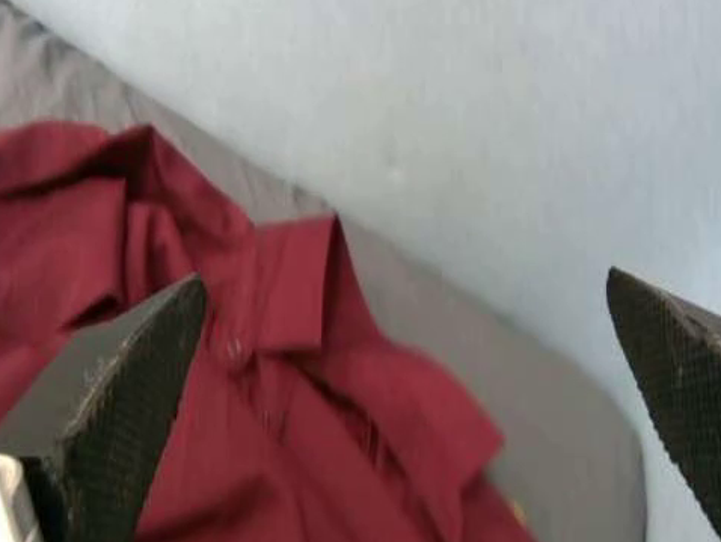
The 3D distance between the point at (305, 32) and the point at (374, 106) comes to 10 centimetres.
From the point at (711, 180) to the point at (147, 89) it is 69 centimetres.
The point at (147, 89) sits 72 centimetres from the camera.
